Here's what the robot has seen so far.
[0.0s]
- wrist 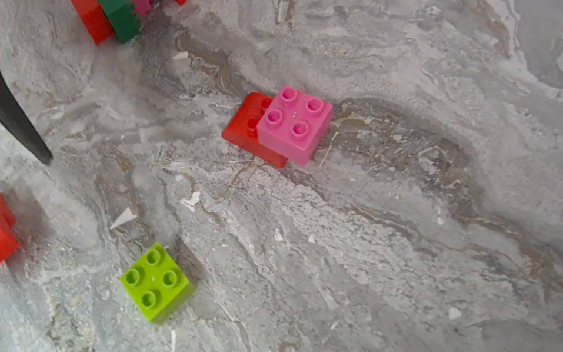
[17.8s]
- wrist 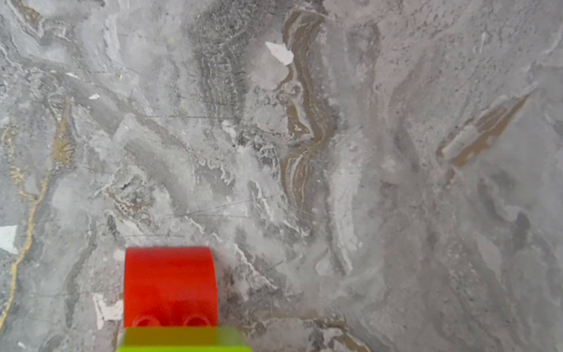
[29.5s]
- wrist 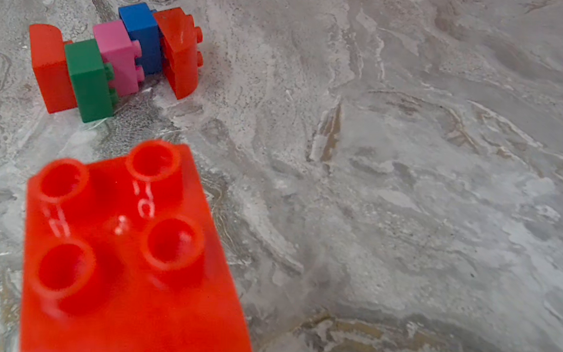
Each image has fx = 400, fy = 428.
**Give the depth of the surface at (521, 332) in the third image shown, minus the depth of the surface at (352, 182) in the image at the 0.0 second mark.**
-9.2 centimeters

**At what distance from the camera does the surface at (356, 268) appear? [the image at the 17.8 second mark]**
Around 17.1 centimeters

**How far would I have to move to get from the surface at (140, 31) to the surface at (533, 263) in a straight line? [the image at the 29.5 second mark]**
Around 22.3 centimeters

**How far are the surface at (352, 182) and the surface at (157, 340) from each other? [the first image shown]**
Around 15.0 centimeters

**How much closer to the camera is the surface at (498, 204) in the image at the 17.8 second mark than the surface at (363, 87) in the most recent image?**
7.0 centimeters

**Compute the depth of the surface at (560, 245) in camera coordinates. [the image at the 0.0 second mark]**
Around 24.8 centimeters

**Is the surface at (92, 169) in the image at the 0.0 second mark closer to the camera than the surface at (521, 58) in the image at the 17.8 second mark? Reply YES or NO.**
NO

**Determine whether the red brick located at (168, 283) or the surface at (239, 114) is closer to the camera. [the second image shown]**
The red brick located at (168, 283)

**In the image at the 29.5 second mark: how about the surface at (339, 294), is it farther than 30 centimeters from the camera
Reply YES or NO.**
NO

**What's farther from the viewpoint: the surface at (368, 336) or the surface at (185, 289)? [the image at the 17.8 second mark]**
The surface at (368, 336)

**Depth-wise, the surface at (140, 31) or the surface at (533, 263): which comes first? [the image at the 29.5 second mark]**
The surface at (533, 263)

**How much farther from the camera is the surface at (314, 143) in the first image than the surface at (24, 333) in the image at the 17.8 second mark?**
11.4 centimeters

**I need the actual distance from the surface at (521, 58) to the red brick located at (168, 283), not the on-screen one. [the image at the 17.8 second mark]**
Around 18.4 centimeters

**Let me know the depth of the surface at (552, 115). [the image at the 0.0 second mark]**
Around 27.8 centimeters

